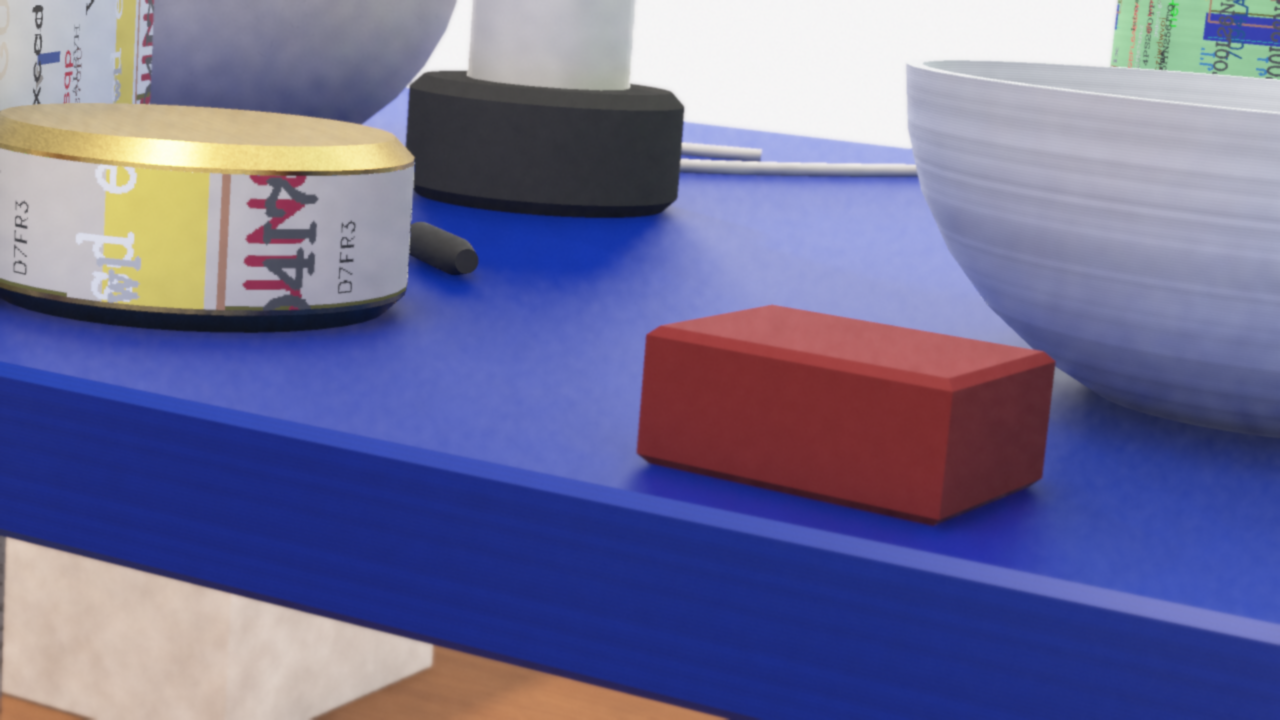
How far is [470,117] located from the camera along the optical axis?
24.80 inches

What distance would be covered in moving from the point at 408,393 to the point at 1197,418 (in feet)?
0.459

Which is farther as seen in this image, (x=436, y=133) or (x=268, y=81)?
(x=268, y=81)

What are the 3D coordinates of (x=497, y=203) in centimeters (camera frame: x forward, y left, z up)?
(63.2, 4.0, 4.4)

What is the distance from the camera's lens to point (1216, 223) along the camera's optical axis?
361 millimetres

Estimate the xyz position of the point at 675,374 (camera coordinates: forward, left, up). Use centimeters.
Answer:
(33.5, -0.5, -0.2)

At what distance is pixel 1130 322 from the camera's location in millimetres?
383

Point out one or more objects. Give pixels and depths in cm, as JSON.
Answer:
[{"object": "block", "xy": [846, 410], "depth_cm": 32.1}, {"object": "can", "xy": [201, 217], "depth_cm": 41.0}]

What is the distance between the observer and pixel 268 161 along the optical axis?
414mm

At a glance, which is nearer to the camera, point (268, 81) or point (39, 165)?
point (39, 165)

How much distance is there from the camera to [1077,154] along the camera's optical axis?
0.371 meters

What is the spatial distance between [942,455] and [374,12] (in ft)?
1.474

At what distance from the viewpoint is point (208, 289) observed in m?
0.413

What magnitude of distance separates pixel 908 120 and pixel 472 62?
0.832ft

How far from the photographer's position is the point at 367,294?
43.4 cm

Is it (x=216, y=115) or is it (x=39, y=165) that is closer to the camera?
(x=39, y=165)

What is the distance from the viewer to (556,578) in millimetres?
329

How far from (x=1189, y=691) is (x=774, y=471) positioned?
0.070 metres
